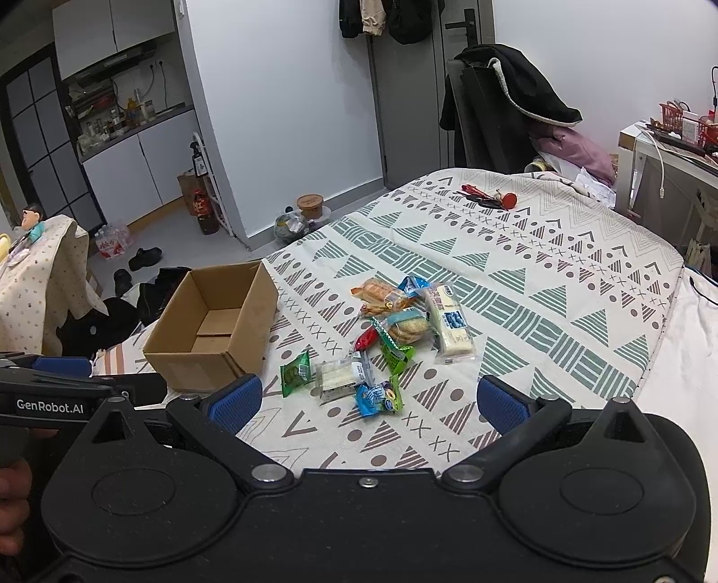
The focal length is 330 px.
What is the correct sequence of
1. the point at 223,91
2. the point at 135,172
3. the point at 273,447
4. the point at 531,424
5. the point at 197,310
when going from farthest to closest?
1. the point at 135,172
2. the point at 223,91
3. the point at 197,310
4. the point at 273,447
5. the point at 531,424

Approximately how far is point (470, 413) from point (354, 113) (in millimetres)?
1738

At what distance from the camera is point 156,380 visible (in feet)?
0.542

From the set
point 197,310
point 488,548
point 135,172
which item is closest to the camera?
point 488,548

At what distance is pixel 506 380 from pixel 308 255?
1.537 feet

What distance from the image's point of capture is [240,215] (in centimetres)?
154.2

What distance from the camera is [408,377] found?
423mm

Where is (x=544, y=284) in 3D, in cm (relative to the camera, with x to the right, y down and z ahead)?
(29.7, -1.7, 51.3)

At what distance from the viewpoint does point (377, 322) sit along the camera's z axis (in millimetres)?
452

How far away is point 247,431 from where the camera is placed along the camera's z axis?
394mm

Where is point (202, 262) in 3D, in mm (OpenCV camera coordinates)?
(-897, -176, 1648)

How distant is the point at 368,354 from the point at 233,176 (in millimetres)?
1314

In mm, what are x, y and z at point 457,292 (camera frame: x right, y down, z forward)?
(148, -4, 544)

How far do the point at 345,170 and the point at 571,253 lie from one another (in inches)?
58.42

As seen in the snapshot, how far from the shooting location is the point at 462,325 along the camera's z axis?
1.477 feet

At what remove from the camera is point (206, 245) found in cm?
177.8

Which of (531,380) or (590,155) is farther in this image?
(590,155)

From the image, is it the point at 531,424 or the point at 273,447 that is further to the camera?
the point at 273,447

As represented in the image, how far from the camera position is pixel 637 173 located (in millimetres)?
757

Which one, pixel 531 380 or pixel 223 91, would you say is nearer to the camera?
pixel 531 380

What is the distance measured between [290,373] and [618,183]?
2.876ft

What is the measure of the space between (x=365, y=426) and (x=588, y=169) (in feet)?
3.143

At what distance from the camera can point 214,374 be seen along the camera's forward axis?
1.345ft
